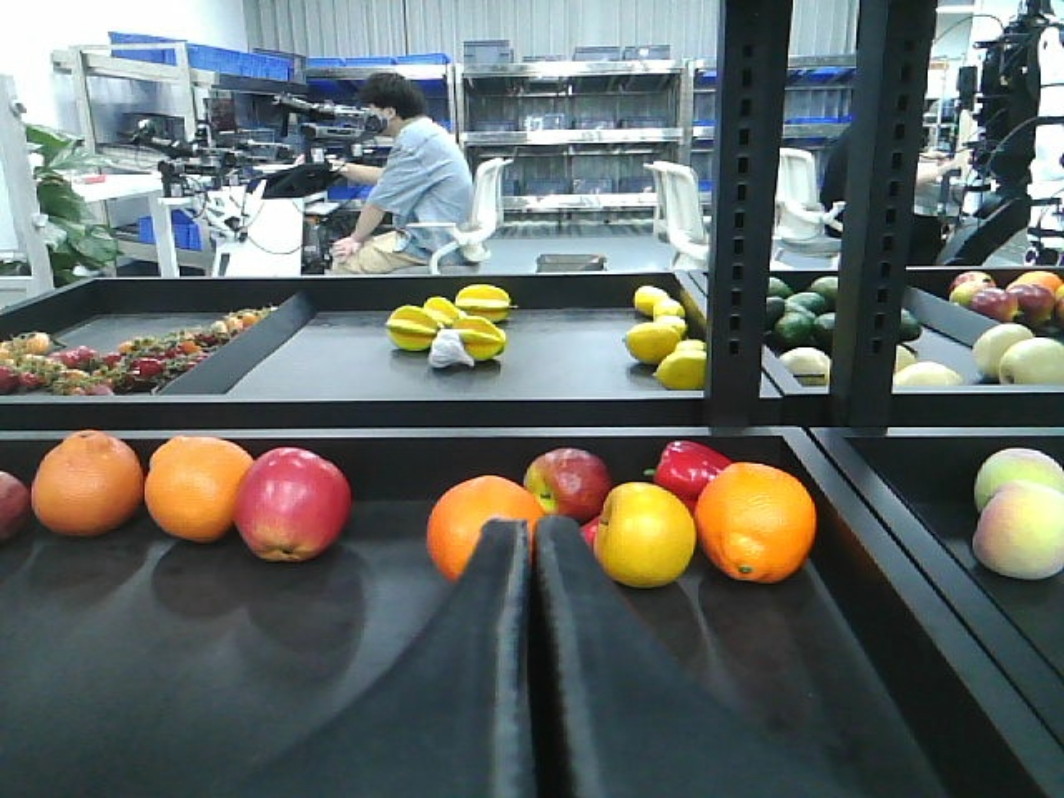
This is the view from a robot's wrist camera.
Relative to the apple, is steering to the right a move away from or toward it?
away from
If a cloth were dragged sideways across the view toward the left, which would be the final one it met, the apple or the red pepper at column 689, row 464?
the apple
